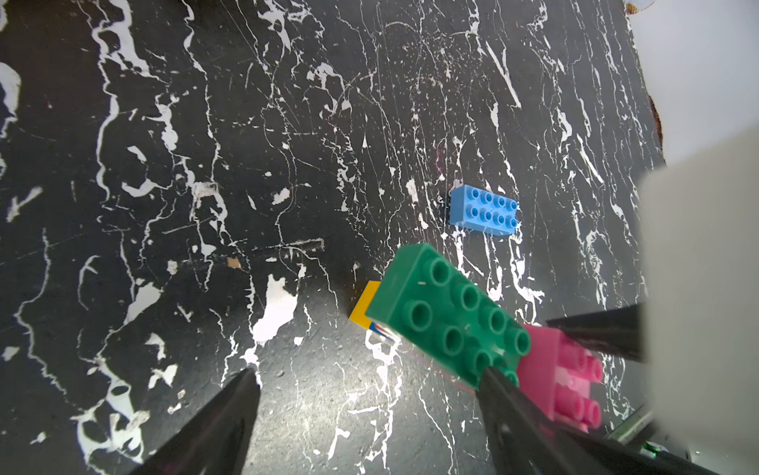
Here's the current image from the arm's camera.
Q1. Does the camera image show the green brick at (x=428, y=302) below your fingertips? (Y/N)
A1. N.

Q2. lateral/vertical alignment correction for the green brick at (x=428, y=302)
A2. 20 mm right / 25 mm up.

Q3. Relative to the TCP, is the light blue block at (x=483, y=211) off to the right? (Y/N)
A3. Y.

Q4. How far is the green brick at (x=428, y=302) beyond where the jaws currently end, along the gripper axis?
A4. 10 mm.

